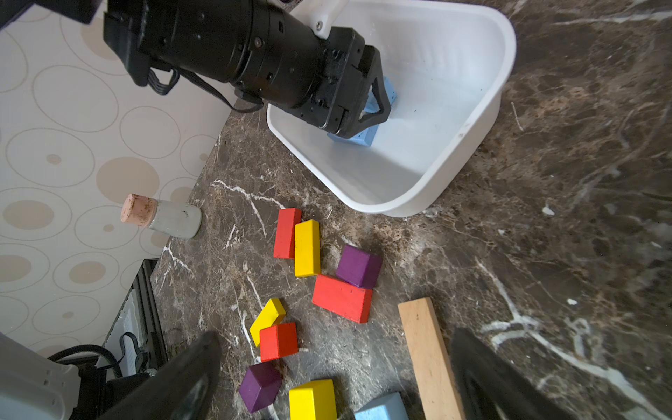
Question: Measure how much further back the spot at column 260, row 132 is relative to the spot at column 278, row 186. No need to be exact.
Answer: The spot at column 260, row 132 is farther by 3 inches.

Question: what is distance between the spot at column 335, row 219 and the spot at column 278, row 186
No need to be exact.
Answer: About 5 inches.

Question: Kindly provide the distance between the spot at column 587, row 244 and the spot at column 260, row 132. No need to be exact.
Answer: About 17 inches.

Question: Work out how much farther the spot at column 81, row 276 lies from the camera than the spot at column 587, row 244 does. No need to be exact.
Answer: Around 15 inches, I think.

Question: the depth at the spot at column 380, row 285? No need to be exact.
Answer: I'd say 9 inches.

Question: Looking at this photo, what's the depth of the spot at column 335, row 219? No need to be exact.
Answer: Estimated at 11 inches.

Question: need distance the spot at column 380, row 285 to the spot at column 81, row 276
No need to be exact.
Answer: 27 inches or so.

